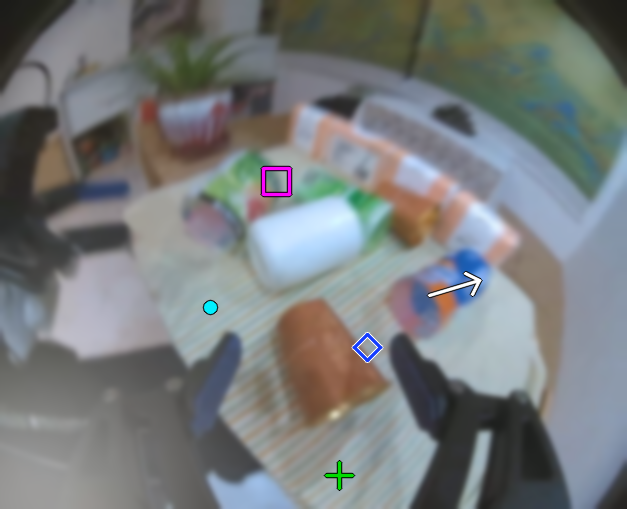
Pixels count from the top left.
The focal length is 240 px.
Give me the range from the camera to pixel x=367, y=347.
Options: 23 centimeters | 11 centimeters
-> 23 centimeters
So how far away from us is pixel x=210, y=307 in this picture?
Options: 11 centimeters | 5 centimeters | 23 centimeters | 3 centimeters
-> 23 centimeters
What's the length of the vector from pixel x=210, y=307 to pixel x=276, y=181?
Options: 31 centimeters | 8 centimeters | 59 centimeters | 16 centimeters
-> 16 centimeters
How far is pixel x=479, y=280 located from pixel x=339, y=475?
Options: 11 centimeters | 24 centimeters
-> 24 centimeters
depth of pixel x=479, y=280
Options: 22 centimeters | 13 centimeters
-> 22 centimeters
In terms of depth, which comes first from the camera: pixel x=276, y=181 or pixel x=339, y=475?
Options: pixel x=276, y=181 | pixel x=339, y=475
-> pixel x=339, y=475
